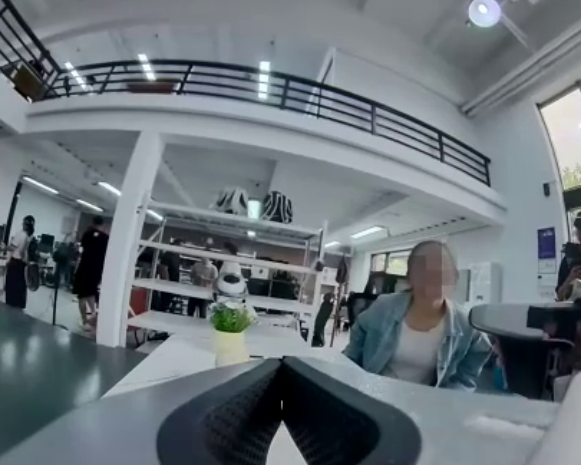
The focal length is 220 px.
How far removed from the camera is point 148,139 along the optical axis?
1968mm

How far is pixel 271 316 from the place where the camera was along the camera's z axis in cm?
274.0

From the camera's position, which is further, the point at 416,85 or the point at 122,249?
the point at 416,85

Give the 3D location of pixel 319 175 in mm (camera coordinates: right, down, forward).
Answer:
(415, -822, 3075)

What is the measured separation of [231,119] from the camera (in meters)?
2.167

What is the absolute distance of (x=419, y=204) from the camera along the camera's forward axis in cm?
341.5

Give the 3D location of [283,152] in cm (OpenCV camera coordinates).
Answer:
(-7.3, -85.6, 225.1)

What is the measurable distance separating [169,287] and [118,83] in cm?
303.7

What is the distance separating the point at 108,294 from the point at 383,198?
386.4 centimetres

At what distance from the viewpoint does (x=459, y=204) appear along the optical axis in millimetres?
2594

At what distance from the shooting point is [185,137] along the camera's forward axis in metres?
2.092

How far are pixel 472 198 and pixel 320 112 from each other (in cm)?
251.8

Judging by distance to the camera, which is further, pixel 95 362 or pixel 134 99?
pixel 134 99

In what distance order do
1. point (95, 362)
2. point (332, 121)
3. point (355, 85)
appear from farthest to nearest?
point (355, 85)
point (332, 121)
point (95, 362)

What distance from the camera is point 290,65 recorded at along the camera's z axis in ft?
14.954

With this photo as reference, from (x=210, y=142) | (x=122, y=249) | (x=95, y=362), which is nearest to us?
(x=95, y=362)

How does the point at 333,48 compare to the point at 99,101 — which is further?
the point at 333,48

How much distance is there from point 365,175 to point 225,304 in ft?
7.391

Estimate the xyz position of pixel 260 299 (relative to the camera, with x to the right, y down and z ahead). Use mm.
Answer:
(-333, 741, 2305)

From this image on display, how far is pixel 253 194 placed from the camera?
4096mm

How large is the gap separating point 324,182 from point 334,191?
0.328 metres

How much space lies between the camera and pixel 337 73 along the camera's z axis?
119.10 inches

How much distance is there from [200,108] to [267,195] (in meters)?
1.200
